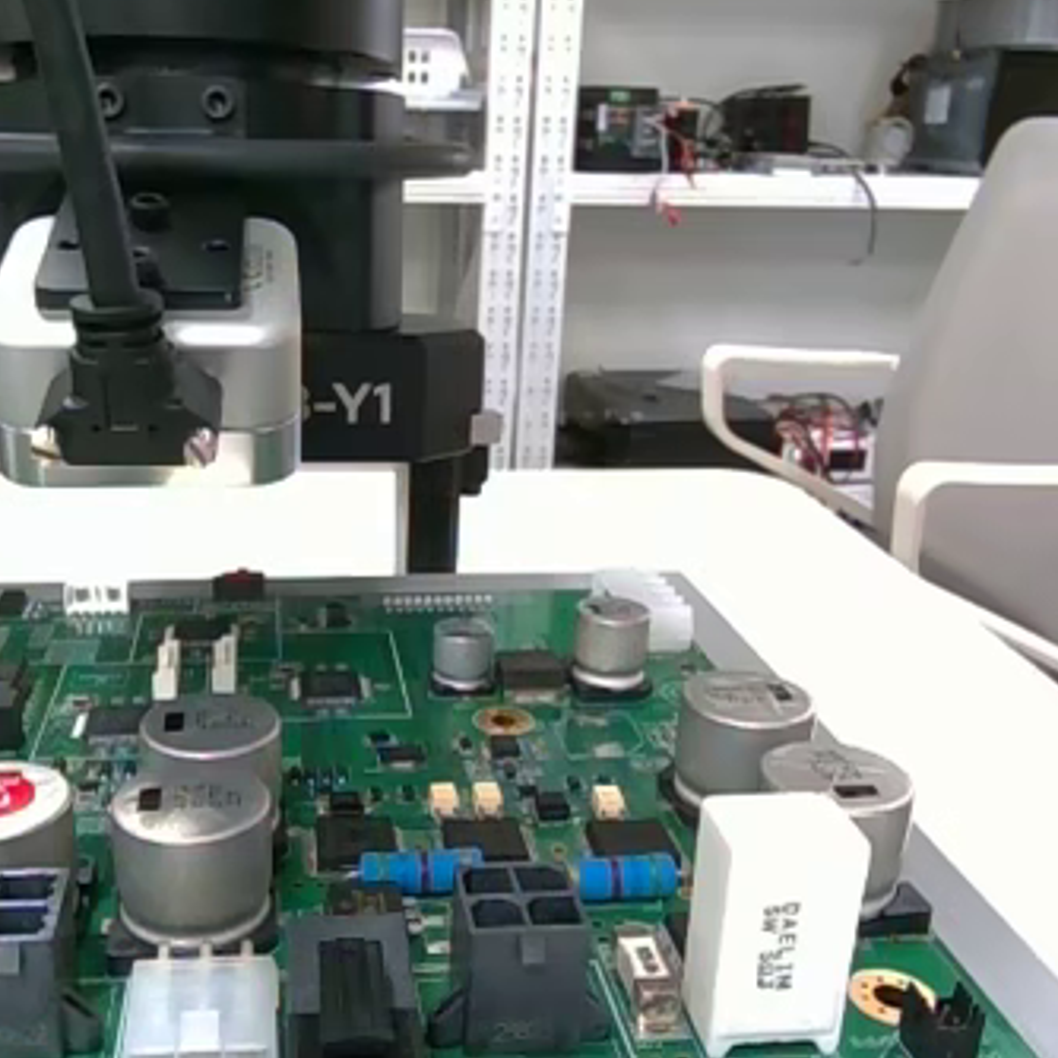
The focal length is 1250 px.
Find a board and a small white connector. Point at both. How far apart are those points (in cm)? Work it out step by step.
Board: at (388, 647), depth ≈ 23.8 cm
Small white connector: at (774, 920), depth ≈ 13.4 cm
Difference in the image plane ≈ 4.9 cm
Depth difference = 23.8 - 13.4 = 10.4 cm
Total distance = sqrt(difference in the image plane^2 + depth difference^2) = sqrt(4.9^2 + 10.4^2) = 11.5 cm
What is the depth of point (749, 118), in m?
2.553
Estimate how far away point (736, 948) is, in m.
0.135
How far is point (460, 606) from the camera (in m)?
0.257
